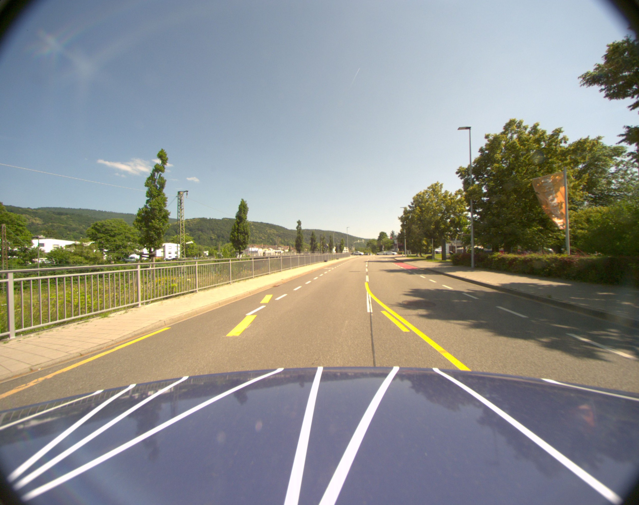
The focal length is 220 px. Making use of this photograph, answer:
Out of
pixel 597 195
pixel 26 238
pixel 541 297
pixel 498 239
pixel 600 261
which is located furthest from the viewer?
pixel 26 238

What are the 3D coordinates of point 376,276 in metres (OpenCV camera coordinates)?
(3.72, 1.43, 14.88)

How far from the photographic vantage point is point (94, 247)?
226 ft

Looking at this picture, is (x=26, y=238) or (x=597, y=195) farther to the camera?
(x=26, y=238)

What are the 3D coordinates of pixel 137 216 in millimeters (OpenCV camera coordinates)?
(-7320, -1520, 8967)

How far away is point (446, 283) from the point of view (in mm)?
11572

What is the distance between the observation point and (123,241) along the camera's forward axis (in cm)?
7649

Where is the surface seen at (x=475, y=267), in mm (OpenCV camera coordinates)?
(11058, 929, 16073)

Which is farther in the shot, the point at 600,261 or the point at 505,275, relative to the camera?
the point at 505,275

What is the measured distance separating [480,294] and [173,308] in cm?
1080

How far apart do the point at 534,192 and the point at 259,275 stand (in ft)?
61.1

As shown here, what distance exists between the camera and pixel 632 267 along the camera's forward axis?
22.4ft

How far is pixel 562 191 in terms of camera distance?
1344cm

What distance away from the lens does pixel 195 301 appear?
797cm

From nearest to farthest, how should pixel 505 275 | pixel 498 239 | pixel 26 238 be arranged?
pixel 505 275 → pixel 498 239 → pixel 26 238

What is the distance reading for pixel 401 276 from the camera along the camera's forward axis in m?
14.5

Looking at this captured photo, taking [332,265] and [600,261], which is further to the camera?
[332,265]

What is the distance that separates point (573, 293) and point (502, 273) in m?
6.20

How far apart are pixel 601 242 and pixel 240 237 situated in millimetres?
18338

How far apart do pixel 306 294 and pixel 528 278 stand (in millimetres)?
10709

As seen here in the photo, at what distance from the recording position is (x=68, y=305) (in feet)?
20.8

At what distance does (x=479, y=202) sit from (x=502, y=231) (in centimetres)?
248

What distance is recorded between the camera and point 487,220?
15.9 m
